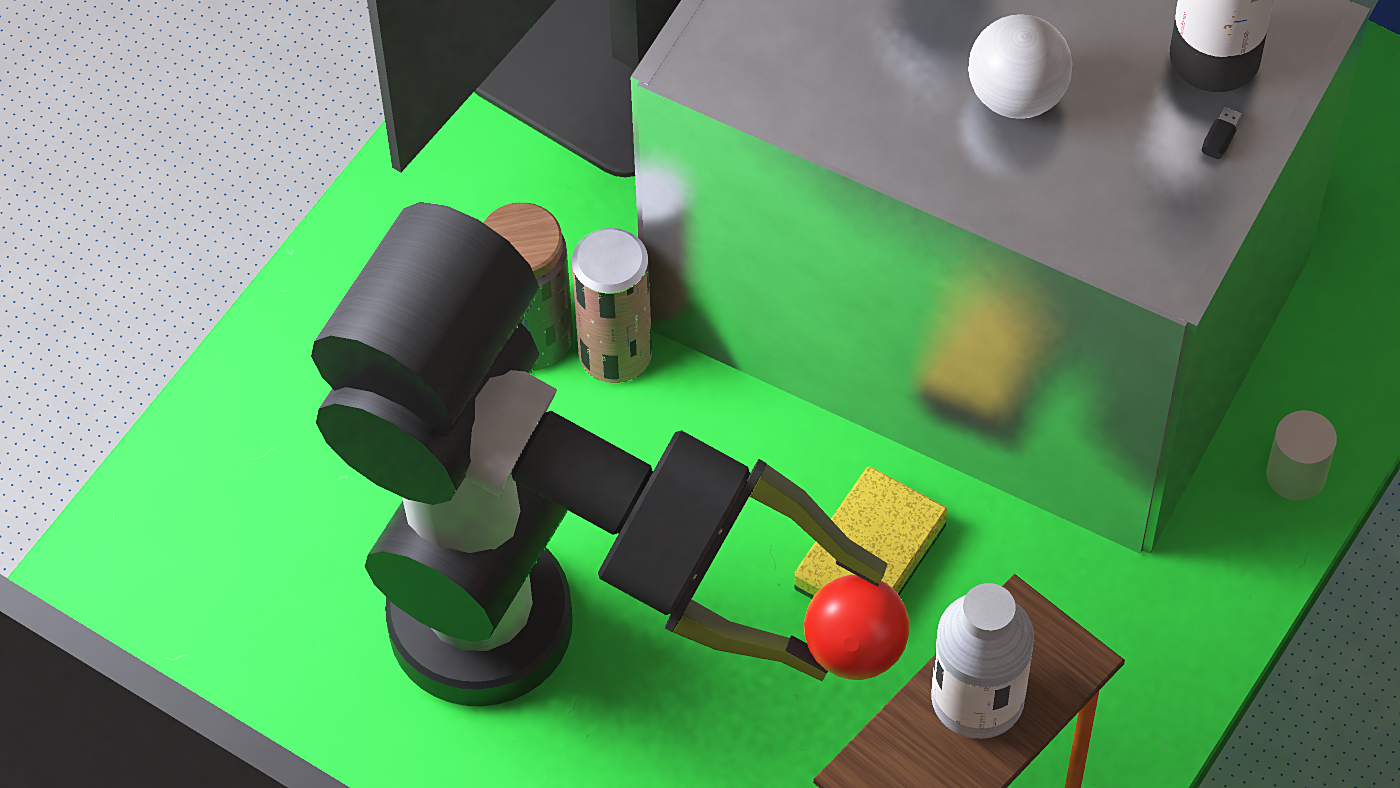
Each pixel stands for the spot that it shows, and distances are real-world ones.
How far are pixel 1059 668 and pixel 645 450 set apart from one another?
1.668 ft

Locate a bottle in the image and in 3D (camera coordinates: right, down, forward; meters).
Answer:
(982, 662), at (0.162, 0.154, 2.156)

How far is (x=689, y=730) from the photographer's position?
2.57 m

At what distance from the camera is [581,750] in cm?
256.1

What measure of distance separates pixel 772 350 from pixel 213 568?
422 millimetres

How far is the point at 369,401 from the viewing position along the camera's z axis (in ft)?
7.37

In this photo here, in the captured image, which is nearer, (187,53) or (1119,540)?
(1119,540)

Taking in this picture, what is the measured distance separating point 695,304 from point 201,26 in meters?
1.13

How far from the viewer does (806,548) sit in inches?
103.79

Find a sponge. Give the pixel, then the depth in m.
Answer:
[880,530], 2.615 m

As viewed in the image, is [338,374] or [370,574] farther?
[370,574]

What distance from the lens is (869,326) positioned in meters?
2.56

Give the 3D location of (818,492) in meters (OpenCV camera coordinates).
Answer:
(0.084, 0.070, 2.658)

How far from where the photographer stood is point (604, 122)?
2.81m

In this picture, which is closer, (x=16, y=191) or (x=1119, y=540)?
(x=1119, y=540)

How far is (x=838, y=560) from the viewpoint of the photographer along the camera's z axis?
89.91 inches

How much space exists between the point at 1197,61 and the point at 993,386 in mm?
270

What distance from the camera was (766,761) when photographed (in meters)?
2.56

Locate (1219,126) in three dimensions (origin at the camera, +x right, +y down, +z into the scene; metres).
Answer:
(0.335, -0.173, 2.423)
